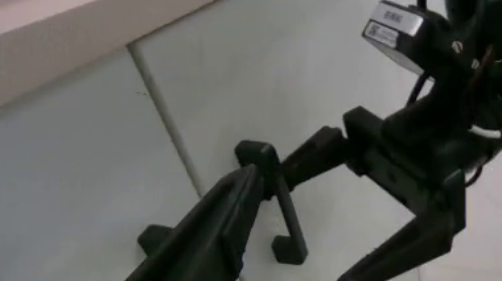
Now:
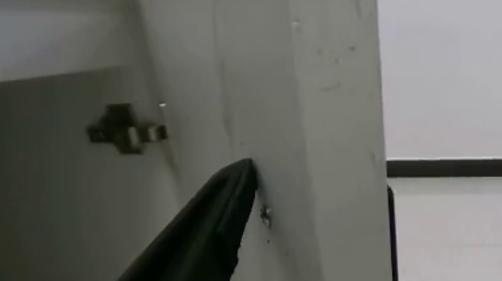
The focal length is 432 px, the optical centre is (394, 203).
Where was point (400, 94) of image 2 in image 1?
out of view
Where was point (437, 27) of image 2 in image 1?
out of view
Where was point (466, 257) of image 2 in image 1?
out of view
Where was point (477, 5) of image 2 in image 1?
out of view
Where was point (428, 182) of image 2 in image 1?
out of view
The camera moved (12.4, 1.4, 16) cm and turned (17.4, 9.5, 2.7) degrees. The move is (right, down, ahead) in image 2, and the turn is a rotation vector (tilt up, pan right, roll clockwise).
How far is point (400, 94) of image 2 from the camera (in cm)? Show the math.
Same point in image 1: out of view, so can't triangulate
Depth: about 191.2 cm
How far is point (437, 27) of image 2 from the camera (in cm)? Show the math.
Same point in image 1: out of view, so can't triangulate
Depth: about 179.7 cm
